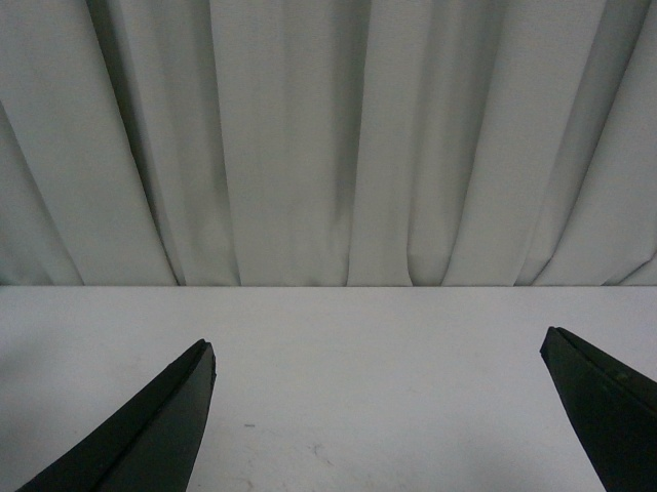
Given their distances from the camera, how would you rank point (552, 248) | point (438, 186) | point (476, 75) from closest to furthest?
point (476, 75), point (438, 186), point (552, 248)

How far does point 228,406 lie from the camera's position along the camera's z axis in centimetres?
39.3

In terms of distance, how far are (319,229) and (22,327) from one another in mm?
385

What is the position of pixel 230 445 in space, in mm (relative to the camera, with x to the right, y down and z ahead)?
(-86, 171, 356)

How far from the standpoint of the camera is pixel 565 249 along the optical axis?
50.5 centimetres

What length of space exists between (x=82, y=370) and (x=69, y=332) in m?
0.077

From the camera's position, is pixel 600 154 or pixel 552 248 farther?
pixel 552 248

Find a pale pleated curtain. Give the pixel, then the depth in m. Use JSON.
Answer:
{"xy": [329, 144], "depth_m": 0.428}

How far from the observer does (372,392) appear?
406 millimetres

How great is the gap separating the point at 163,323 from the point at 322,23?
0.379 meters

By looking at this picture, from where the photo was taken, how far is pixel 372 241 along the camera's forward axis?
1.618 ft

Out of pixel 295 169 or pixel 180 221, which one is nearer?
pixel 295 169

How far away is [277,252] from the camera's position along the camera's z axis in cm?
51.8

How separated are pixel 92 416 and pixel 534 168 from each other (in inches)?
19.84

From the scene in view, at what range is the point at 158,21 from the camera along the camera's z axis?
367 mm

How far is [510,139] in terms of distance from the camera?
1.337ft

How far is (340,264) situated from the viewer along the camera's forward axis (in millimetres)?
531

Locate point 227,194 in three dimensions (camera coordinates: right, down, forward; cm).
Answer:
(-12.0, -6.7, 48.5)
